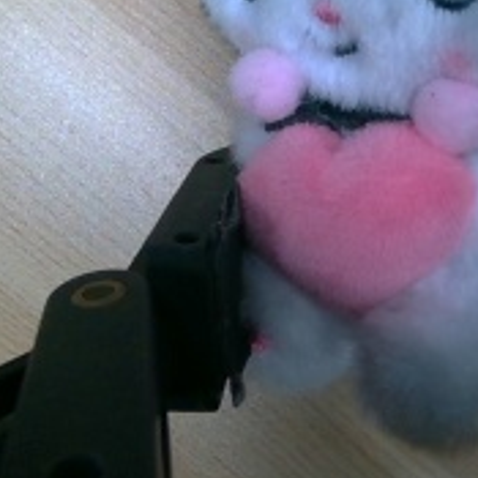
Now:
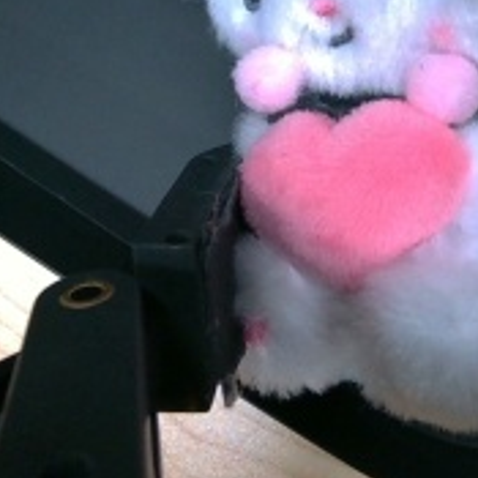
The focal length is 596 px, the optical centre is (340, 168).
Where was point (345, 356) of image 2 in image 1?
moved
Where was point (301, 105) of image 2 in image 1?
moved
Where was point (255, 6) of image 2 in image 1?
moved
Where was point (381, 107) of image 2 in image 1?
moved
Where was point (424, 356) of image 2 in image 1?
moved
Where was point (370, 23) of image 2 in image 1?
moved
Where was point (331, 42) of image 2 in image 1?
moved
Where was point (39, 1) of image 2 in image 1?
out of view
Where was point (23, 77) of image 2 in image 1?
out of view
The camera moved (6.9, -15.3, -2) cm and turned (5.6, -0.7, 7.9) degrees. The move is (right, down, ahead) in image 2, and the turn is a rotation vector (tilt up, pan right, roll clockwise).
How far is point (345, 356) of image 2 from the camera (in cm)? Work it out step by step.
Same point in image 1: it moved, so can't triangulate
Depth by eye ~ 8.0 cm
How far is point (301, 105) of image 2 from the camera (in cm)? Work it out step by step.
Same point in image 1: it moved, so can't triangulate
Depth by eye ~ 8.3 cm
